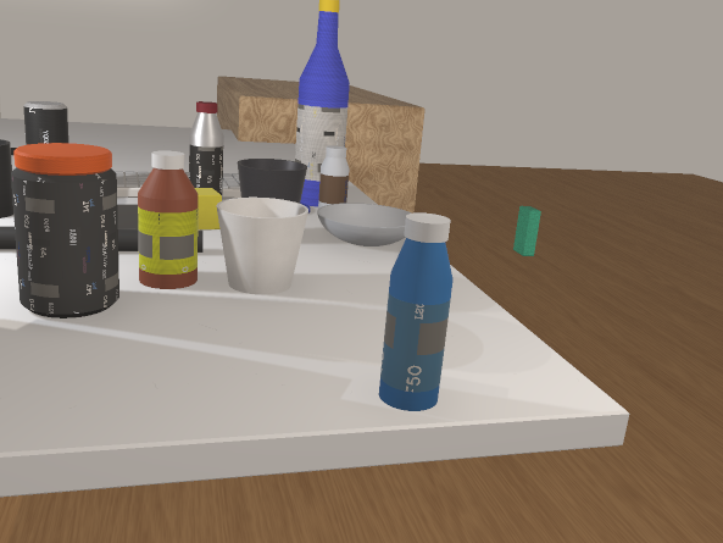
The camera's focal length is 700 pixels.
How far does the jar at 66,228 lie from the point of view of this shot? Roughly is fine.

567 mm.

Let me check the distance from the jar at 66,228 to the bowl at 367,219. Roughly is fine.

464 mm.

Please report the distance between the lens and the bottle at 167,225. Roughly is fine.

662 mm.

Which one is closer to the lens, pixel 223,515 or pixel 340,210, in this image?

Pixel 340,210.

Range to the bowl at 367,219? Roughly is fine.

957 mm.

How long would a straight line from pixel 409,280 to the bottle at 167,225 be? Roughly is fine.

296 mm.

Determine whether pixel 311,188 is positioned at a distance of less than 500 mm from the camera. Reply YES or NO.

NO.

Camera-to-pixel 372,482 range? Roughly is fine.

1453 mm.

